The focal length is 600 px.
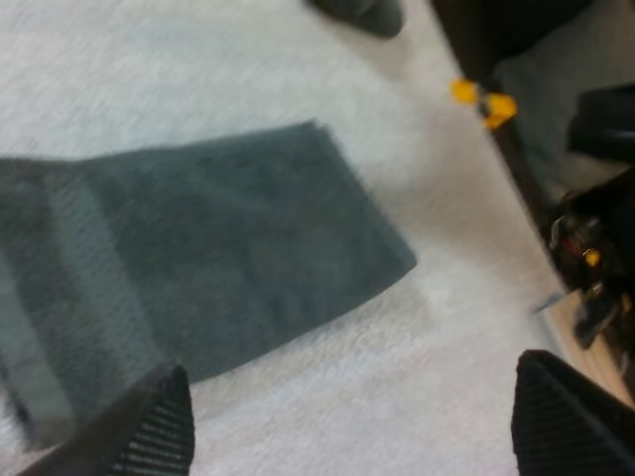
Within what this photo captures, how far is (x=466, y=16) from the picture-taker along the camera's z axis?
1327 mm

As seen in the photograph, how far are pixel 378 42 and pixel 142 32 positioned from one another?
26.0cm

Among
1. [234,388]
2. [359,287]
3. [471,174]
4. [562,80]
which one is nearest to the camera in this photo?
[234,388]

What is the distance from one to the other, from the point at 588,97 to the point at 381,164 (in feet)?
0.647

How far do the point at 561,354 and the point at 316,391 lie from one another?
29.3 centimetres

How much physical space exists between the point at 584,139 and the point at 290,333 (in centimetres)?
21.3

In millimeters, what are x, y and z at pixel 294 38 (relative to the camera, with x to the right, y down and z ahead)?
(-31, -179, 513)

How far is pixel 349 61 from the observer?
552mm

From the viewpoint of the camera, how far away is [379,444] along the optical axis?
1.298 ft

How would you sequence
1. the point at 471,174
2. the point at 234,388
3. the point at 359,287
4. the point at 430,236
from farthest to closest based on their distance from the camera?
the point at 471,174
the point at 430,236
the point at 359,287
the point at 234,388

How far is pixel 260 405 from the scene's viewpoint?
35.2 cm

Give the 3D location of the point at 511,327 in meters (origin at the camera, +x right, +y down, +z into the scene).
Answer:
(0.163, 0.071, 0.545)

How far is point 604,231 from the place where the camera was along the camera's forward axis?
4.334ft

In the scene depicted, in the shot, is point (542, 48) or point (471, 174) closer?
point (471, 174)

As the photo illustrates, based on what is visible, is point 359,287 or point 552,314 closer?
point 359,287

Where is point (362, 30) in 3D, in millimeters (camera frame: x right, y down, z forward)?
(31, -209, 579)

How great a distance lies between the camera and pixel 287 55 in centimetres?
49.8

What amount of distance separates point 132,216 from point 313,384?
15.0 centimetres

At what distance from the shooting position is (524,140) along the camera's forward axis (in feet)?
4.158

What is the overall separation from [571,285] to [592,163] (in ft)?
0.845

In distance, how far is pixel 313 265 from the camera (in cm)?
41.9

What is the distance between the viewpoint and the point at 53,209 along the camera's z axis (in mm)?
320

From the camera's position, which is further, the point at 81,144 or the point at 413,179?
the point at 413,179
